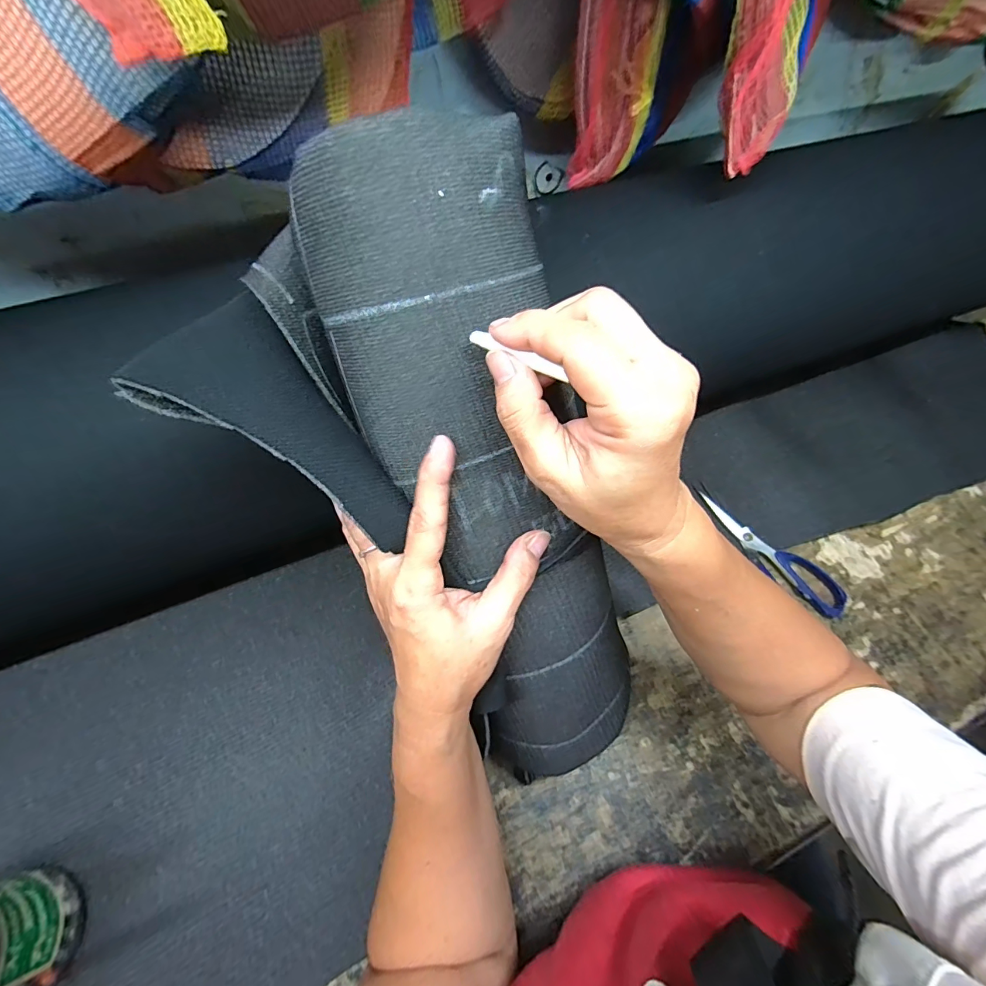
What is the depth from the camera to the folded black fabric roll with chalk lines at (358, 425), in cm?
25.2
